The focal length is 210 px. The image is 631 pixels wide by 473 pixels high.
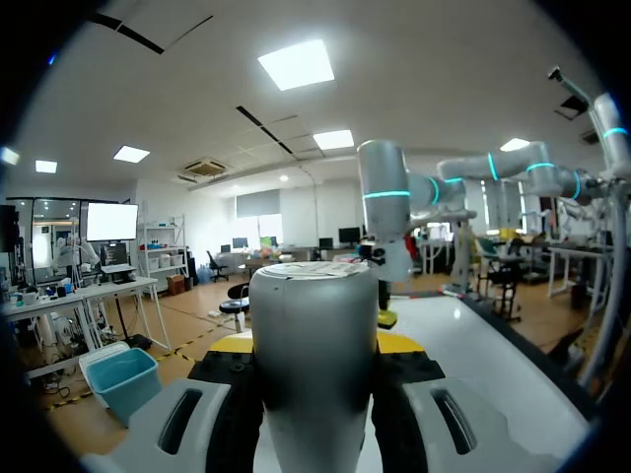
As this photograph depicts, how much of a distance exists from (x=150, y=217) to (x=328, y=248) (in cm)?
422.0

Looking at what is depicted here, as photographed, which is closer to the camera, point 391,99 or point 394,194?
point 394,194

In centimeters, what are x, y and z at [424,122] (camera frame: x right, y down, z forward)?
(156.0, -182.1, 247.0)

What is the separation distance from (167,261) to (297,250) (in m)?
3.048

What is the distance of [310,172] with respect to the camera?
4541 millimetres

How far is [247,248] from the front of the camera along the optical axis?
5347 mm

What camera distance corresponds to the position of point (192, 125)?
6.856 ft

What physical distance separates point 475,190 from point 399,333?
554.6 centimetres

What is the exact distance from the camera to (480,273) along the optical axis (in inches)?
80.29

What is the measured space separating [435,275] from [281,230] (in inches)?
149.58

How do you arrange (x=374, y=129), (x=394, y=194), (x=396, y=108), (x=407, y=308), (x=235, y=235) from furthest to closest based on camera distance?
(x=235, y=235) → (x=374, y=129) → (x=396, y=108) → (x=407, y=308) → (x=394, y=194)

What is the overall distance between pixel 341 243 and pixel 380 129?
2739mm

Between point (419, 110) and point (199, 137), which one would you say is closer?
point (419, 110)

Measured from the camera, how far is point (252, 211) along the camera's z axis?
5.322m

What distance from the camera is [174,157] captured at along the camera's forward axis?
9.182 ft

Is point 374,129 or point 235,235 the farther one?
point 235,235

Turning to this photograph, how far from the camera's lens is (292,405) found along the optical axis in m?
0.065

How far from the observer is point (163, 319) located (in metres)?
2.164

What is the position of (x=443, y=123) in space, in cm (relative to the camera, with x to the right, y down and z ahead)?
(186.6, -183.1, 238.7)

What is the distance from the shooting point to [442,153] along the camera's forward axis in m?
3.363

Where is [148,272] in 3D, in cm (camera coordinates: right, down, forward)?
(-336.8, 56.2, 303.6)

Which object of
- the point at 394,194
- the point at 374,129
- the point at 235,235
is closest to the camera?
the point at 394,194

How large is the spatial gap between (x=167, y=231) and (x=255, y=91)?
3.893m
